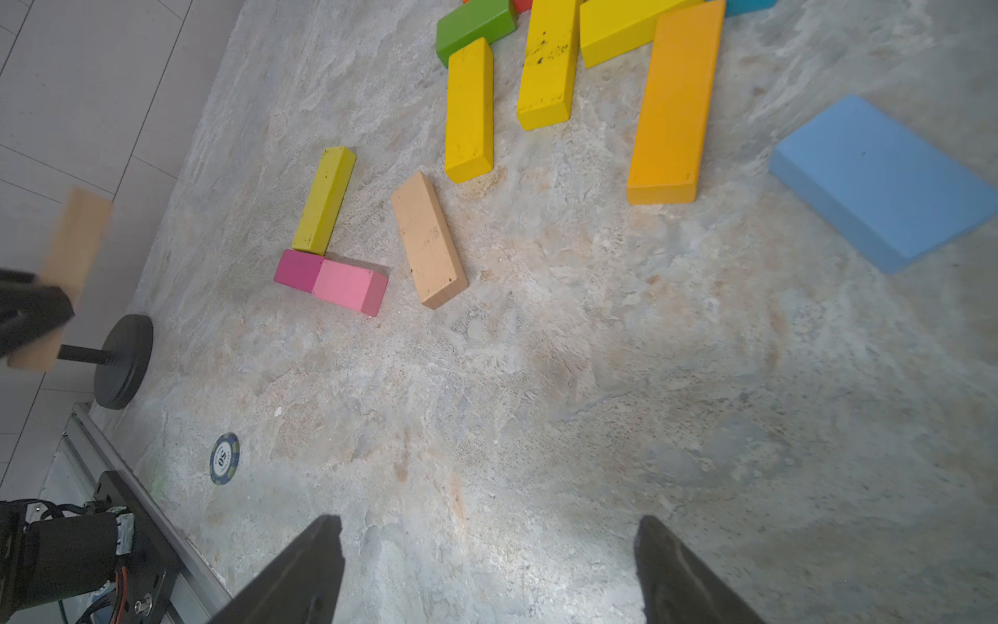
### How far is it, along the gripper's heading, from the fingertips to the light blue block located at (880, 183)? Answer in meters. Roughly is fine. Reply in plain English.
Depth-wise, along the approach, the light blue block located at (880, 183) lies in front of the fingers by 0.07 m.

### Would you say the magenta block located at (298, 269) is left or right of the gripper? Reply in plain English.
Compared with the jaws, the magenta block located at (298, 269) is off to the left.

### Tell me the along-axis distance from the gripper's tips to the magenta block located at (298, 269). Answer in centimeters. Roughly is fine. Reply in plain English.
Only counting the approach direction, the magenta block located at (298, 269) is forward of the fingertip plane by 22 cm.

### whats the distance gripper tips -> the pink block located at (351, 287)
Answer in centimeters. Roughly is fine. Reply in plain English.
Measured at the fingertips, my distance to the pink block located at (351, 287) is 20 cm.

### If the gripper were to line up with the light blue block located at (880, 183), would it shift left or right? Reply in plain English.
With the gripper as reference, the light blue block located at (880, 183) sits to the right.

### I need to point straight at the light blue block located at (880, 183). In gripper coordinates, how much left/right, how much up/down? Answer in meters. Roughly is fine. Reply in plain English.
The sideways and vertical offset from the gripper's axis to the light blue block located at (880, 183) is 0.14 m right and 0.08 m up.

